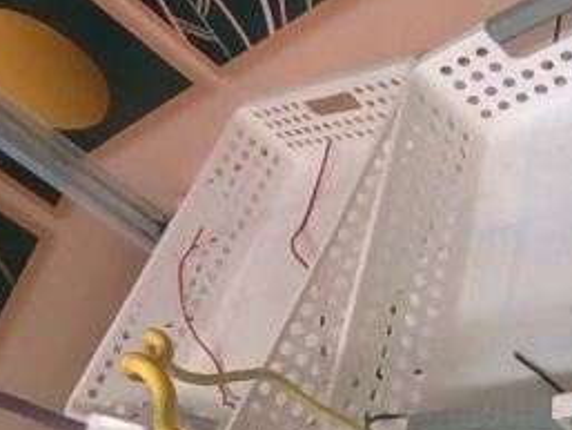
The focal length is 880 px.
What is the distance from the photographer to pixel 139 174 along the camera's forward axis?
3.417 feet

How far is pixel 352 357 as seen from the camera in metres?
0.51

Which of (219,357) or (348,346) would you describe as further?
(219,357)

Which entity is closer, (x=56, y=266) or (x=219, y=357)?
(x=219, y=357)

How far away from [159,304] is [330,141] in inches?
8.41

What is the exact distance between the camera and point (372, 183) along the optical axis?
618mm

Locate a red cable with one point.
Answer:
(306,221)

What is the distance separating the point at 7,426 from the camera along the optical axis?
0.91m

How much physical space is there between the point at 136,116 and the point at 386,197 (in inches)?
17.83

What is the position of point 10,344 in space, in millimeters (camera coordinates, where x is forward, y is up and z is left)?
(940, -142, 303)

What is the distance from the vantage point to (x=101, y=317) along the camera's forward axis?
102.5cm

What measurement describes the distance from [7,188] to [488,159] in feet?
1.91

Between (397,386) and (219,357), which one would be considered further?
(219,357)

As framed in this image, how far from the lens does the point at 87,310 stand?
1.02 meters

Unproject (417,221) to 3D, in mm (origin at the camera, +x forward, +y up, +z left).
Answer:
(583, -5, -85)

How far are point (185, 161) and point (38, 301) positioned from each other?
23.1cm

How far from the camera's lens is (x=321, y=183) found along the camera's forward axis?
80.1 cm

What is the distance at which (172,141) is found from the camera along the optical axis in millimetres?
971
